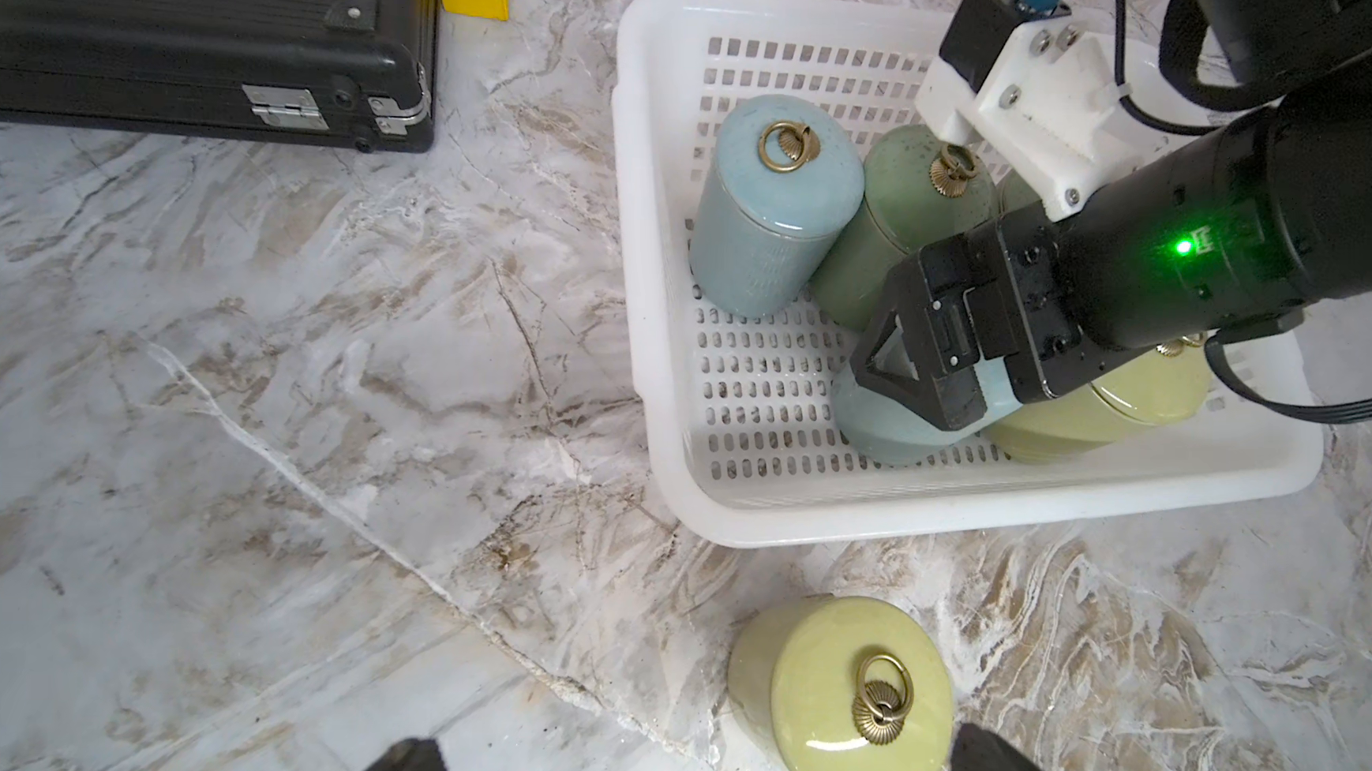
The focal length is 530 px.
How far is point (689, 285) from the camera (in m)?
0.338
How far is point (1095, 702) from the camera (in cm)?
32.6
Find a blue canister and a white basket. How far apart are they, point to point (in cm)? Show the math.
Blue canister: at (784, 186), depth ~ 25.3 cm
White basket: at (763, 478), depth ~ 31.7 cm
Difference across the image ~ 13.3 cm
Depth difference = 31.7 - 25.3 = 6.4 cm
Straight-line distance = sqrt(difference across the image**2 + depth difference**2) = sqrt(13.3**2 + 6.4**2) = 14.8 cm
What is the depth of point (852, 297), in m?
0.321
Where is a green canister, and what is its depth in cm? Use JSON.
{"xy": [926, 202], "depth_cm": 27.0}
